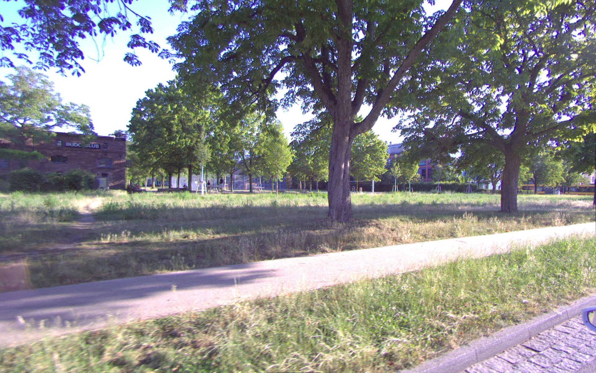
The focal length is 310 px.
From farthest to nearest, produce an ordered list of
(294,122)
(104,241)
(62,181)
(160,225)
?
(62,181)
(294,122)
(160,225)
(104,241)

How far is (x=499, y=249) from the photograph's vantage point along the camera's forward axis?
643cm

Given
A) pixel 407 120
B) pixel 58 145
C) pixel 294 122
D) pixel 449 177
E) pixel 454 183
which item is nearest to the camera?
pixel 294 122

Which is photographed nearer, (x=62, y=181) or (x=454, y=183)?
(x=62, y=181)

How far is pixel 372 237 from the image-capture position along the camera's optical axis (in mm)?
7700

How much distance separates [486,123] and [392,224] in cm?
1257

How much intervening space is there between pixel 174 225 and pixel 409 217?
7479 millimetres

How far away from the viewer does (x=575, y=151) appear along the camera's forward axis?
18.7 meters

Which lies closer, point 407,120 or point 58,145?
point 407,120

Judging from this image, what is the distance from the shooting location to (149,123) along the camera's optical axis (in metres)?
29.6

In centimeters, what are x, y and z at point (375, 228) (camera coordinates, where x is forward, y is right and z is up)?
(837, 205, -105)

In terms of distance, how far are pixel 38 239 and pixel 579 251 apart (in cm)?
1120

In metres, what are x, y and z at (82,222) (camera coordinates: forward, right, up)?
(9.05, -6.46, -0.95)

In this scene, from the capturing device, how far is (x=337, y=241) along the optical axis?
7297 millimetres

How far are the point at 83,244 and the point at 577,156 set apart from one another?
83.9 feet

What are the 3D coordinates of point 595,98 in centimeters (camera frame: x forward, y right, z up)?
(1149, 1109, 325)

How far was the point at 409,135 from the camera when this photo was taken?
15309 millimetres

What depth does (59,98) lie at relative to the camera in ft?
119

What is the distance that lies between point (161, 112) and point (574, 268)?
3155cm

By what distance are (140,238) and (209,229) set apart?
63.1 inches

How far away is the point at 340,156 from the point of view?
9119 millimetres

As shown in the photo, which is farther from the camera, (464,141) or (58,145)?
(58,145)

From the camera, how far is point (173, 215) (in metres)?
9.89
